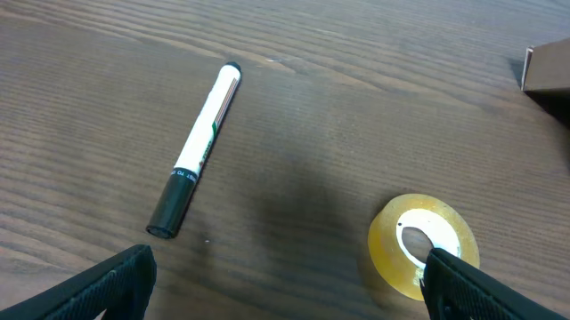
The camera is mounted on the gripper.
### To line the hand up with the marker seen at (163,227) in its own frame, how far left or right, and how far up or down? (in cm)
6.5 cm left and 2.8 cm down

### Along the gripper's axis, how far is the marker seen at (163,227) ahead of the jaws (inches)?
~2.1 in

